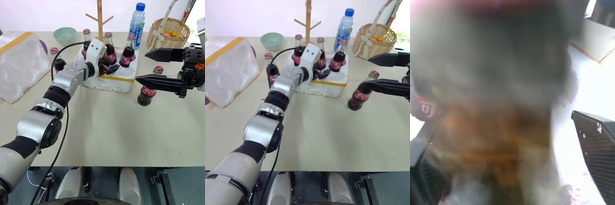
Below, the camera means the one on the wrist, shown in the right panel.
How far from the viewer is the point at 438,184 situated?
0.07 metres

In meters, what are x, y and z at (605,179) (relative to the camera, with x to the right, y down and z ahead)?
(0.039, 0.032, 0.073)

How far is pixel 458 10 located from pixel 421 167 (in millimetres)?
70

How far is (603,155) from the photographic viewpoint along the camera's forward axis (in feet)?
0.25

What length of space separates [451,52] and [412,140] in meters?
0.04

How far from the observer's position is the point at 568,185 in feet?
0.37

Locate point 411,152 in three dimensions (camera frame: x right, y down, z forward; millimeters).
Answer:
(-38, 19, 60)

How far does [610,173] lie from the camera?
0.232ft

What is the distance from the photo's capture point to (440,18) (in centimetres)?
7.5

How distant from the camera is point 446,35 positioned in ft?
0.25

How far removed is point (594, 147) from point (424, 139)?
7.4cm

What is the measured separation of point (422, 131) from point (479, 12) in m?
0.06

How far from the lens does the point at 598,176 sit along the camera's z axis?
70mm

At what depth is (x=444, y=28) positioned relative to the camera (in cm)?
7.6

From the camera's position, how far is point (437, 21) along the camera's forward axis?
0.07 m

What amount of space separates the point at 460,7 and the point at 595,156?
9.3 cm

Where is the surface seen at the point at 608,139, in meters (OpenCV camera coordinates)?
(0.040, 0.016, 0.073)

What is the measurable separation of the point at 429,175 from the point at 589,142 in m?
0.07
